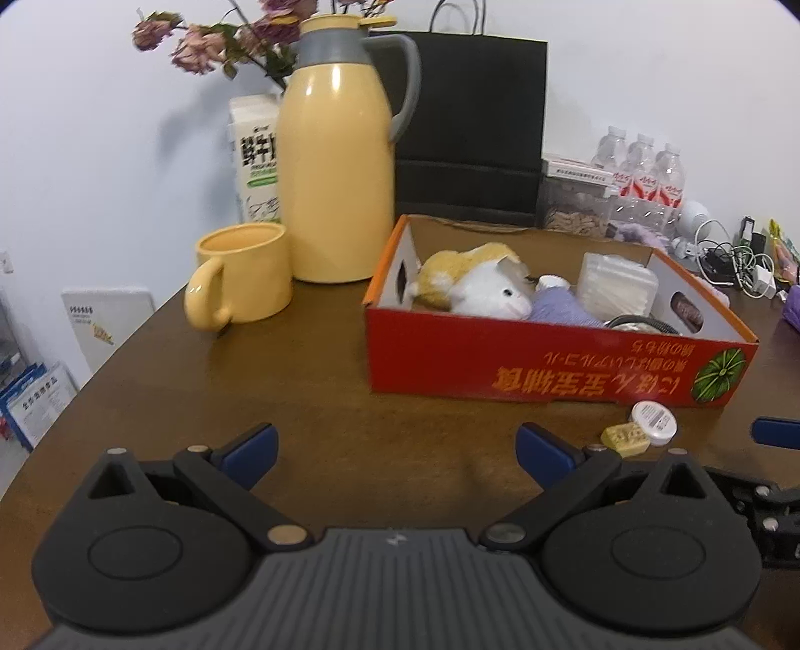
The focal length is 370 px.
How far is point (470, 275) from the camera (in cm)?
29.4
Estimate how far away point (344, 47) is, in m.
0.31
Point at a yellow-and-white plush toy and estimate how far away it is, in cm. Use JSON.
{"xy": [443, 269], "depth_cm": 34.7}
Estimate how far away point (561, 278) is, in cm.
43.3
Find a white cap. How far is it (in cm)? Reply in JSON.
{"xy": [659, 425], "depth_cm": 21.9}
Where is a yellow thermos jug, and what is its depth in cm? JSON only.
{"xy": [340, 132], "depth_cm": 33.8}
